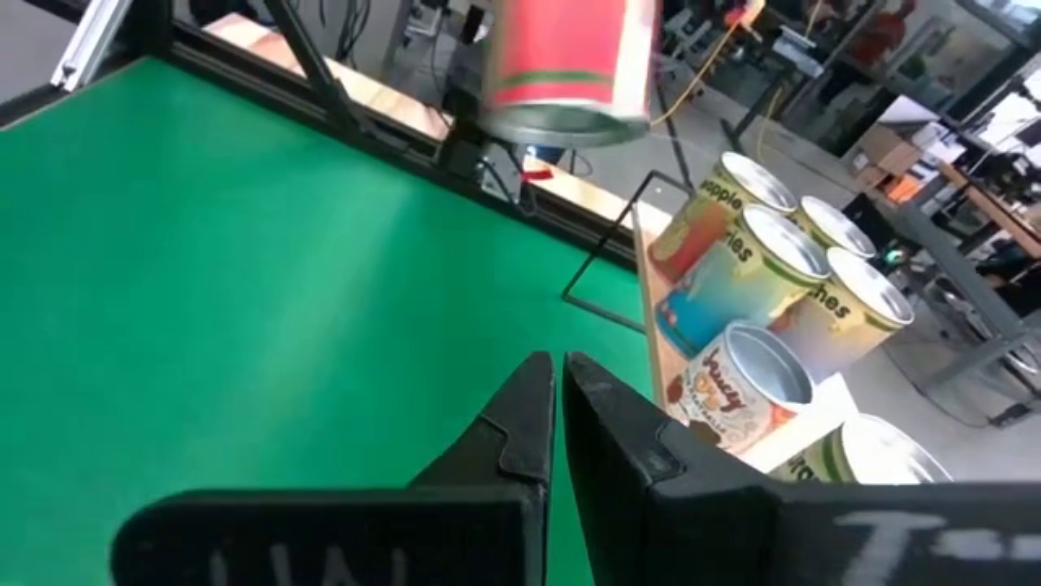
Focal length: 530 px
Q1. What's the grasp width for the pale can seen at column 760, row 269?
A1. I'd say 5.9 centimetres.

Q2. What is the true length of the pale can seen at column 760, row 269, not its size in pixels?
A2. Around 11.2 centimetres, longest side.

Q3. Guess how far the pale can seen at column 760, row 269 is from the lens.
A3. That's 32.4 centimetres.

